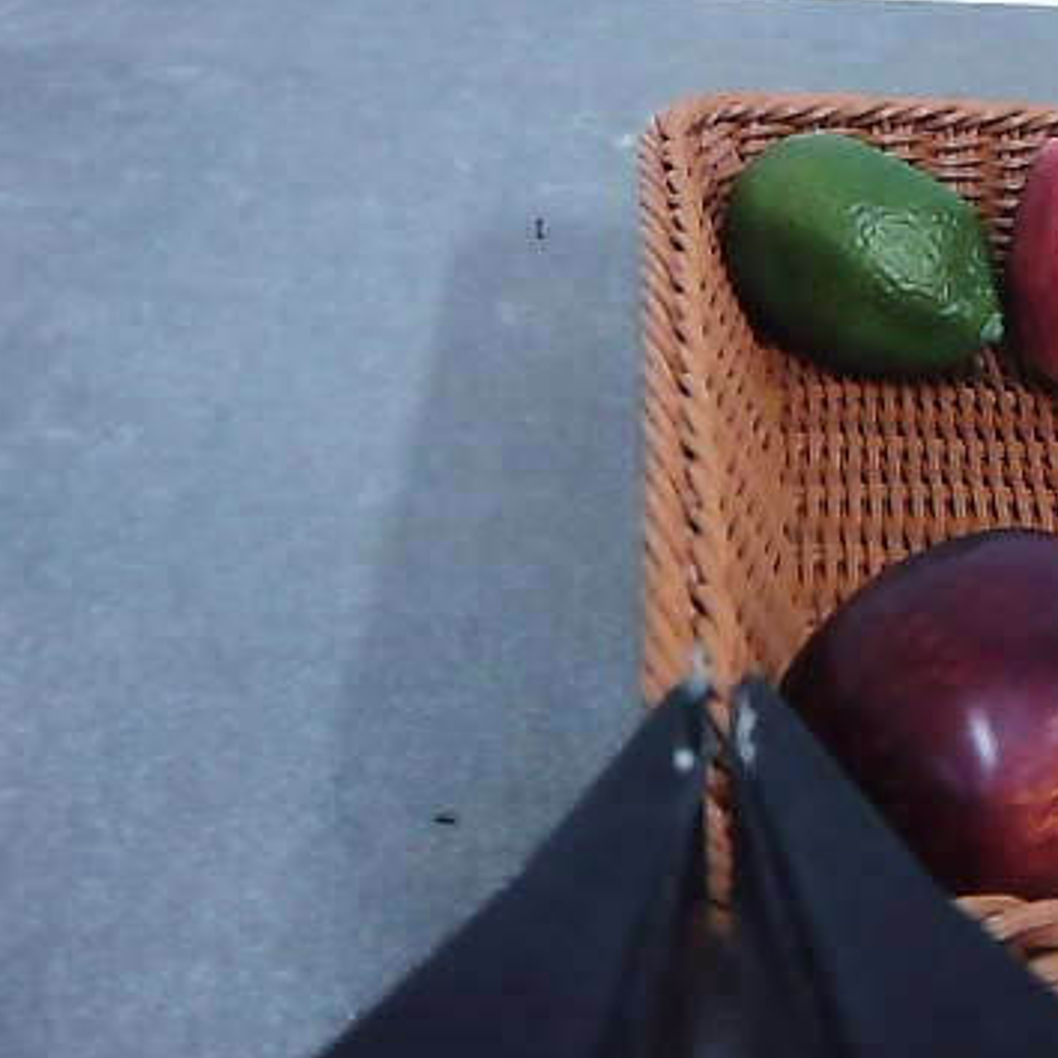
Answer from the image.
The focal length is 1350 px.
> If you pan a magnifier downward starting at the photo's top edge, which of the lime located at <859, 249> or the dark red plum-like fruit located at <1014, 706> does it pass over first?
the lime
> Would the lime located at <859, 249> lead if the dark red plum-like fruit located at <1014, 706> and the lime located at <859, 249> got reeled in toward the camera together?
no
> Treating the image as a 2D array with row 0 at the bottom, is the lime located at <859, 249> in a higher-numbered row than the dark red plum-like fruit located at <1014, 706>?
yes
